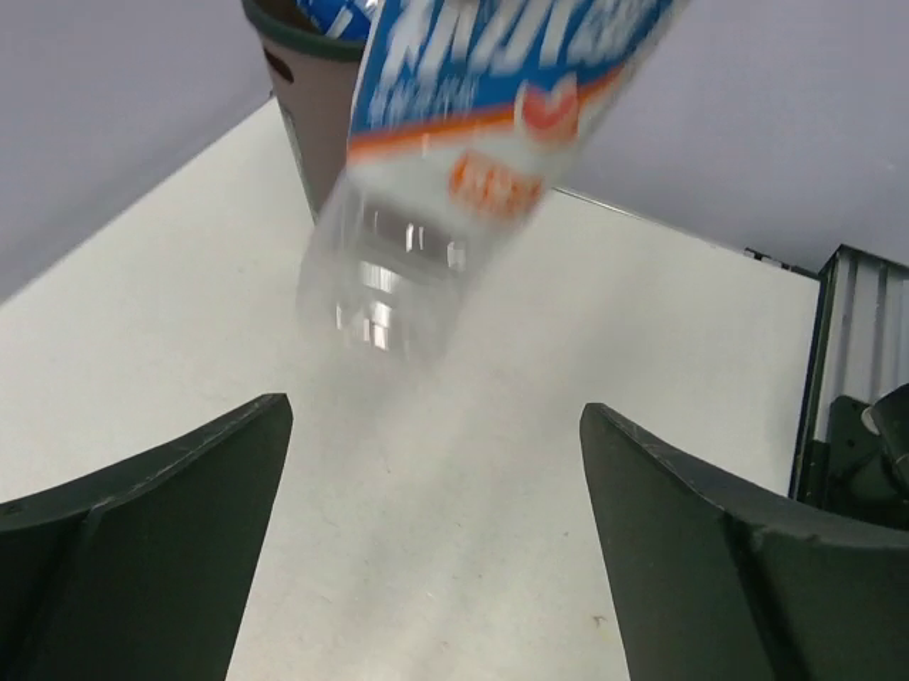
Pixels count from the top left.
**Question:** Need to know: does aligning with the tall brown round bin at (314, 67) require a leftward move of the jaws? Return a boolean.
**Answer:** true

**Question:** How far ahead of the fingertips is the tall brown round bin at (314, 67), measured along the gripper's pointing direction? Tell me briefly.
**Answer:** 0.279 m or so.

